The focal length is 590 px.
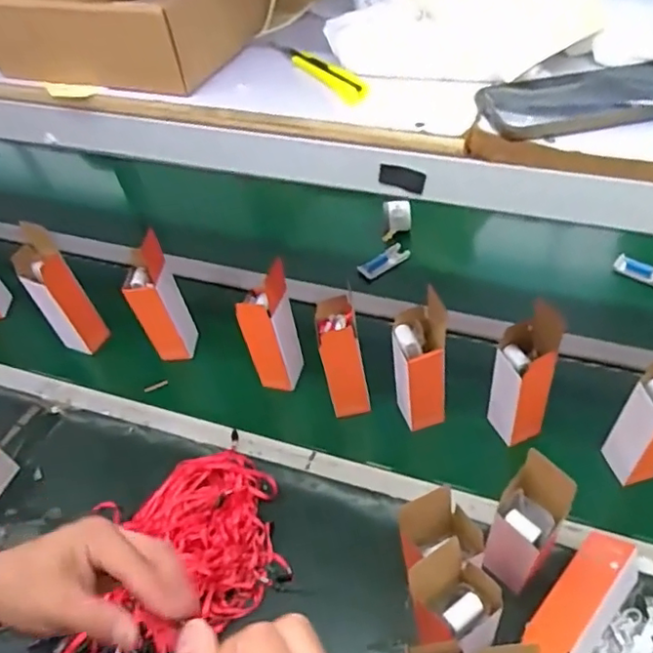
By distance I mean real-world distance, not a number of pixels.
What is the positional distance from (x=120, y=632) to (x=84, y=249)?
1097 millimetres

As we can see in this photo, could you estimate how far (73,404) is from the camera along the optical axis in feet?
3.420

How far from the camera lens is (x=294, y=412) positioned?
1091 millimetres

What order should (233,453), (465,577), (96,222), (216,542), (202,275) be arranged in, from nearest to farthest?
(465,577)
(216,542)
(233,453)
(202,275)
(96,222)

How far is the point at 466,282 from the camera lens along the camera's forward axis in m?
1.291

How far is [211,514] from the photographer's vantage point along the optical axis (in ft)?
2.790

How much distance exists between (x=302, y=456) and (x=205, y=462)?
147mm

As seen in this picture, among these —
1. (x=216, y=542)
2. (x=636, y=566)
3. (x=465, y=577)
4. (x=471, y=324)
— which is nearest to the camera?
(x=465, y=577)

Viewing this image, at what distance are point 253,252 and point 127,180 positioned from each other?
0.427m

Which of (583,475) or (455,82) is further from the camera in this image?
(583,475)

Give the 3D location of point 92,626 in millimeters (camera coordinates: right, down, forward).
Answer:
(-154, 199, 388)

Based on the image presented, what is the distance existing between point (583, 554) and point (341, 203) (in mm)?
1034

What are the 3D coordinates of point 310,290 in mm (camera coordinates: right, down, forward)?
(-27, -67, 1202)

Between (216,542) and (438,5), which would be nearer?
(438,5)

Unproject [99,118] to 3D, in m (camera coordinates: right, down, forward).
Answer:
(-0.208, -0.189, 0.595)

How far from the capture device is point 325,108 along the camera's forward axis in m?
0.520

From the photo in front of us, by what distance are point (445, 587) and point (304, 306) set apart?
0.682 meters

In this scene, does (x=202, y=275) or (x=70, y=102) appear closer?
(x=70, y=102)

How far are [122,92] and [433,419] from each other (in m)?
0.606

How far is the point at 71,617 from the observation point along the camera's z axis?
389mm

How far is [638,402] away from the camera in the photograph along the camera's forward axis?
0.732m

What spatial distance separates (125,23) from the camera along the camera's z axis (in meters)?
0.534

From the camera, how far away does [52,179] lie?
1.889 meters
